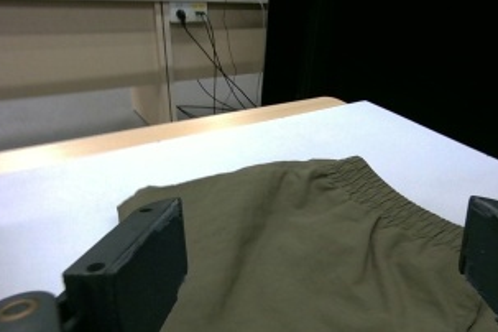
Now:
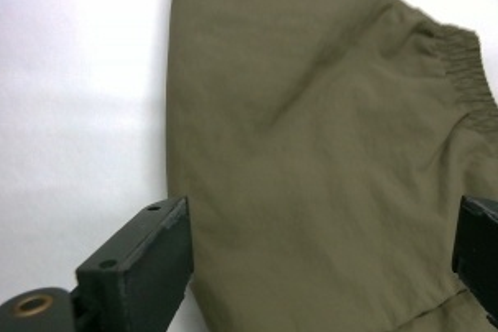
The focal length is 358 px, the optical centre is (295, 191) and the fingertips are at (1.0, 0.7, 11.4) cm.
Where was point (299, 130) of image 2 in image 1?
[247, 302]
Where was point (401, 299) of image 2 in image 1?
out of view
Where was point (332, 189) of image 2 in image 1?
out of view
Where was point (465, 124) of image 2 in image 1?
[381, 225]
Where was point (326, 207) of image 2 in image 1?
out of view
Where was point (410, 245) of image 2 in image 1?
out of view
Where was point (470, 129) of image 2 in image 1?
[386, 227]
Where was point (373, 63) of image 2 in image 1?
[291, 217]
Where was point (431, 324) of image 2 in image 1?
out of view
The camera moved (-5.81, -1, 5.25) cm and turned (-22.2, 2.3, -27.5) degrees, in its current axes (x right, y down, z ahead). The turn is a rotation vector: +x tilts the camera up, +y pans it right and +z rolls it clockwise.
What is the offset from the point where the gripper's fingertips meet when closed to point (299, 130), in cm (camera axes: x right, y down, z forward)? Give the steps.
Match in image 1: (247, 302)
Lens distortion: small
Without the rotation = (247, 302) rotated by (22.2, -2.3, 27.5) degrees = (222, 128)
Shift in x = 222 − 299 = -77 px
Pixels from centre = 222 − 295 = -73 px
Depth = (focal length × move right − pixels from centre × move ahead) ÷ shift = (358 × (-5.81) − (-73) × 5.25) ÷ (-77) = (-2079.98 − (-383.25)) ÷ (-77) = -1696.73 ÷ (-77) = 22.0 cm
Right of the camera = (x − centre x) × depth ÷ focal length = (299 − 295) × 22.0 ÷ 358 = 0.2 cm
Down from the camera = (y − centre y) × depth ÷ focal length = (130 − 191) × 22.0 ÷ 358 = -3.7 cm
From the fingertips = (right, down, depth) − fingertips = (0.2, -3.7, 22.0) − (1.0, 0.7, 11.4) = (-0.8, -4.4, 10.6) cm
Is that point where the fingertips would close? no
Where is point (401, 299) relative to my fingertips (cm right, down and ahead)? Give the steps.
Match in image 1: out of view, so can't triangulate
Estimated depth ≈ 18.3 cm
Right of the camera = (x − centre x) × depth ÷ focal length = (401 − 295) × 18.3 ÷ 358 = 5.4 cm
Down from the camera = (y − centre y) × depth ÷ focal length = (299 − 191) × 18.3 ÷ 358 = 5.5 cm
From the fingertips = (right, down, depth) − fingertips = (5.4, 5.5, 18.3) − (1.0, 0.7, 11.4) = (4.4, 4.8, 6.9) cm
Is that point where the fingertips would close? no
